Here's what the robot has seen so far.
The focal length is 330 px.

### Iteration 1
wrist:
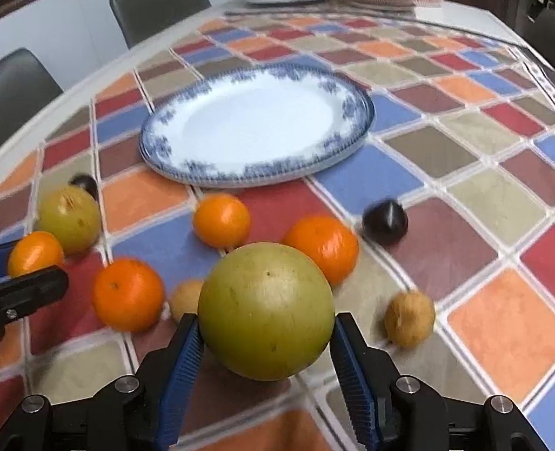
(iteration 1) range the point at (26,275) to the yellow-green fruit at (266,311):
111 millimeters.

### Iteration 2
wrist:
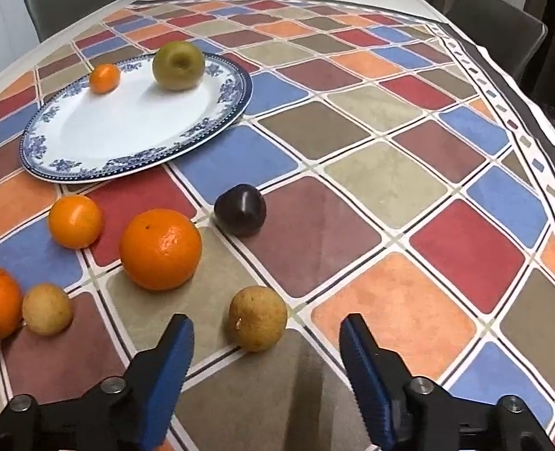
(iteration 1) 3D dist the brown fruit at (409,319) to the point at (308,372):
54 millimeters.
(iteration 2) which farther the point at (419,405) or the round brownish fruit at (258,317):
The round brownish fruit at (258,317).
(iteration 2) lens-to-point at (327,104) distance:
282 millimeters.
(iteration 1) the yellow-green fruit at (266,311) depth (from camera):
100 millimeters.
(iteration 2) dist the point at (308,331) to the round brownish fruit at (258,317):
32 millimeters.
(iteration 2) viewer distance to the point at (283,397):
129 millimeters.
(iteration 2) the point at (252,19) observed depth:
461 millimeters.
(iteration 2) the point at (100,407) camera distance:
62 millimeters.
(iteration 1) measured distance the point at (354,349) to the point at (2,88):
976 millimeters.
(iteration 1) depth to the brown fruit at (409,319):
139 millimeters.
